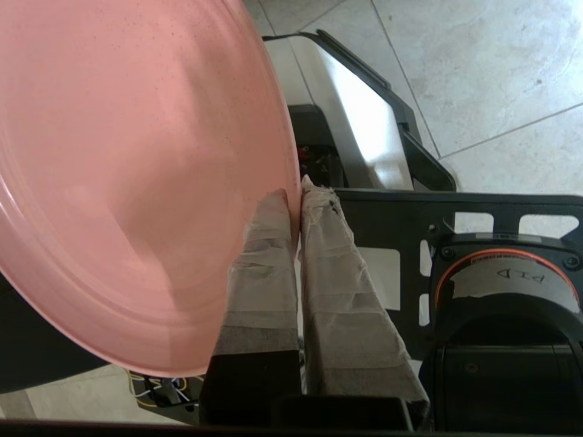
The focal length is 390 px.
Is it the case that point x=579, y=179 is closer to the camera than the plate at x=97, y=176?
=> Nope.
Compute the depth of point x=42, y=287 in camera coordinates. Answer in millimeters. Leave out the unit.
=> 202
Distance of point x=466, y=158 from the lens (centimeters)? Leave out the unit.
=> 72.2
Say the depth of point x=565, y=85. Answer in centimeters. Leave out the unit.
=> 63.0
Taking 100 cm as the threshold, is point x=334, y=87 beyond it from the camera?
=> Nope.
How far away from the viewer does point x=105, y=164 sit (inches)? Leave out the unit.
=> 8.1
